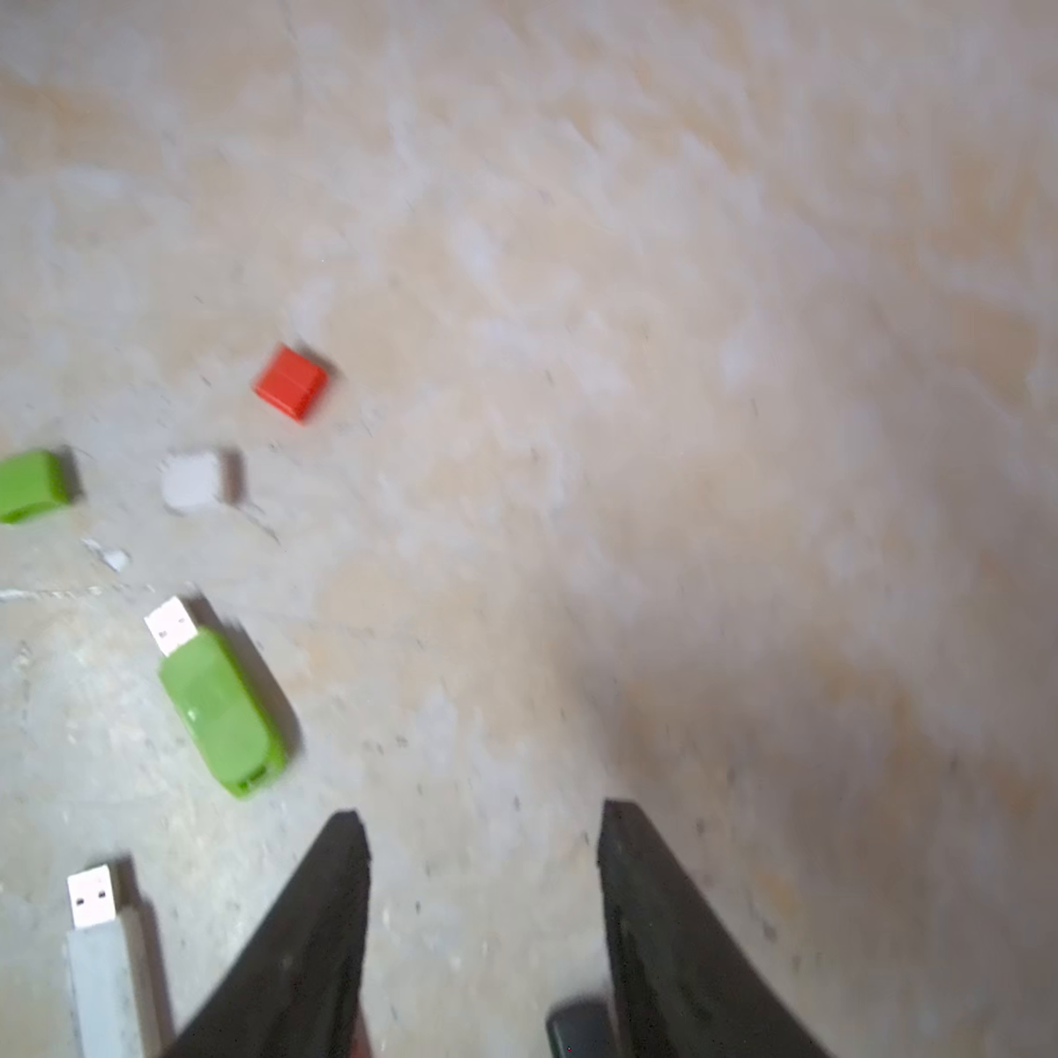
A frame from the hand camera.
Input: Can you estimate how long the usb drive at x=234, y=736 is? (in centimetres) Return JSON.
Output: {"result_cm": 5.6}
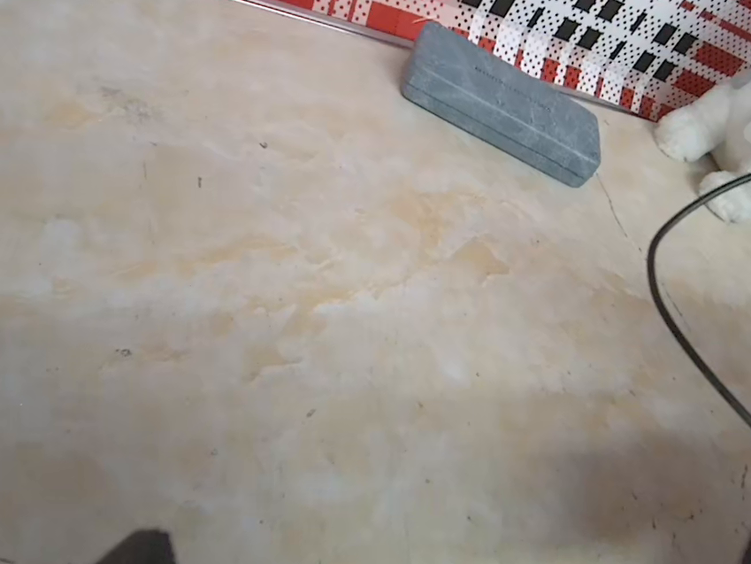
Input: Can you estimate how long the grey case at x=508, y=107 is? (in centimetres) Return JSON.
Output: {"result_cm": 16.0}
